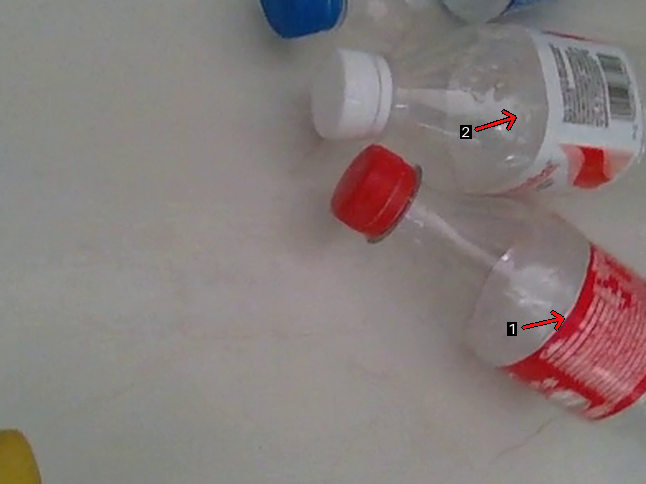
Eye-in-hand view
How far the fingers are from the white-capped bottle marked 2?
Approx. 163 mm

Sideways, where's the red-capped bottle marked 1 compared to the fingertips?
70 mm right

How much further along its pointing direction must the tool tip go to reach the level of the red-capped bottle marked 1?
Approx. 115 mm

